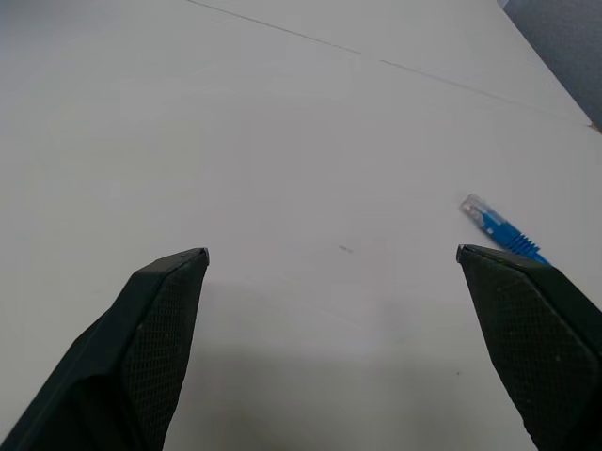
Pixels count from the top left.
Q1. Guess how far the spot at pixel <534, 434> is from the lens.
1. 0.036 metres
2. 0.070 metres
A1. 2

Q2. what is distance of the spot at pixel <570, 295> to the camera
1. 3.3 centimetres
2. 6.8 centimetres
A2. 2

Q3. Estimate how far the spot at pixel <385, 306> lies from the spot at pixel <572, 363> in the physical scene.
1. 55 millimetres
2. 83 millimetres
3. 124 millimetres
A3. 2

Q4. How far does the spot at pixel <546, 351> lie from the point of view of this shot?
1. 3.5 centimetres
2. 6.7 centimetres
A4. 2

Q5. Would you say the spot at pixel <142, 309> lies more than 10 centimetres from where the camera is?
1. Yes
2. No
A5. 2

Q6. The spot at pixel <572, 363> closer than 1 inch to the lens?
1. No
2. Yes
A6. 1

